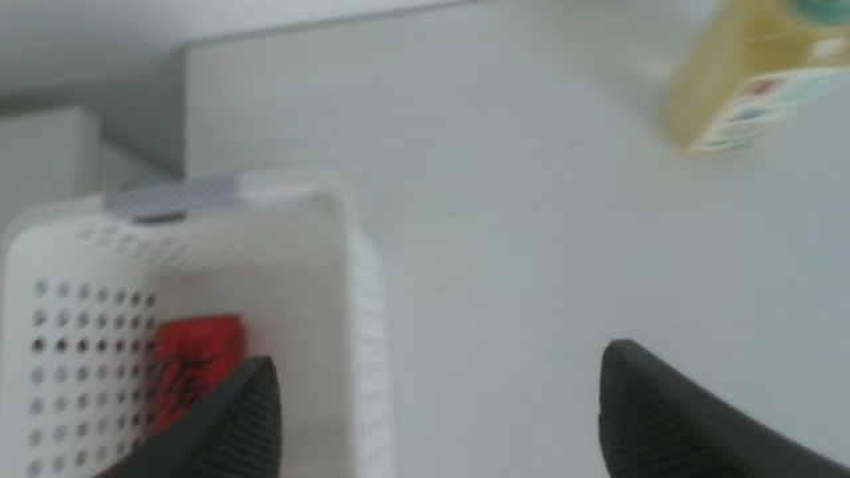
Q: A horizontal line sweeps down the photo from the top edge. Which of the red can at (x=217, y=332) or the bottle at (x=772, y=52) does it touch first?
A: the bottle
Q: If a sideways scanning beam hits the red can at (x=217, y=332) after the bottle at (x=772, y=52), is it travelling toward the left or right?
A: left
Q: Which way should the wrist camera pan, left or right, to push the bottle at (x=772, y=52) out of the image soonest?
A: left
